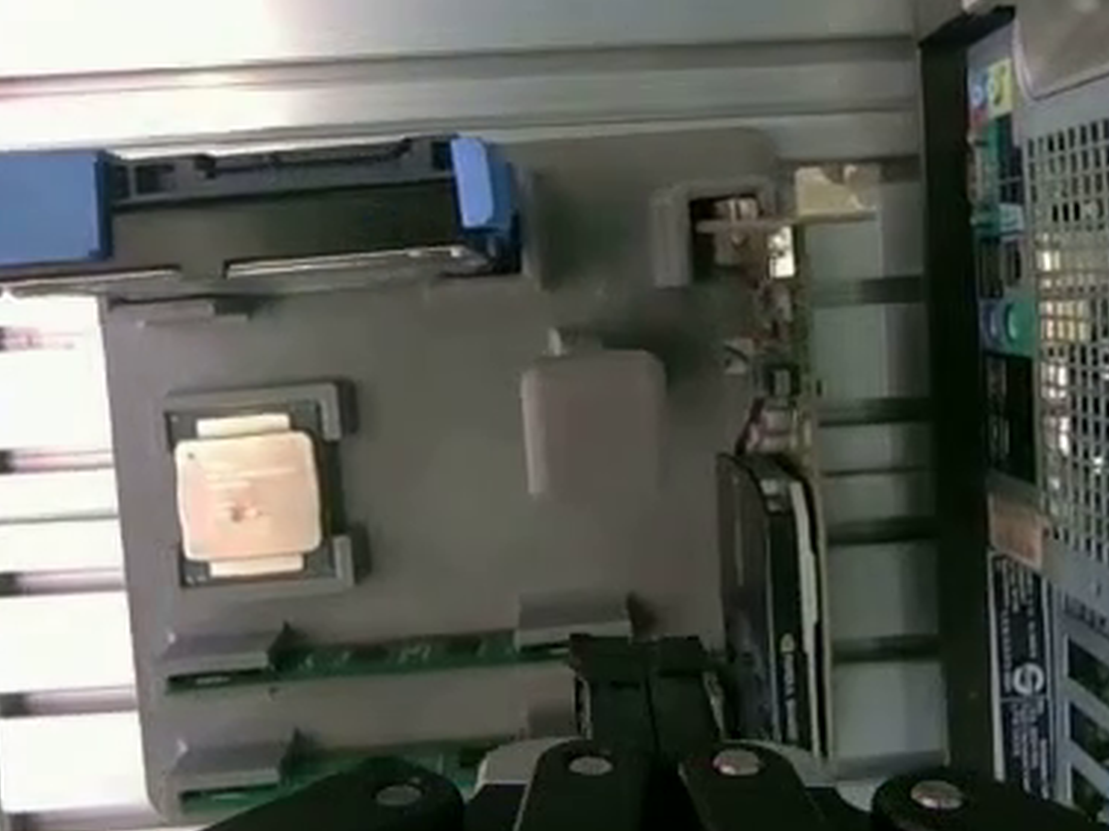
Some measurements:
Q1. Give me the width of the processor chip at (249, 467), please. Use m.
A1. 0.043 m

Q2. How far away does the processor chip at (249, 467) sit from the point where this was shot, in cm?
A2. 35.5 cm

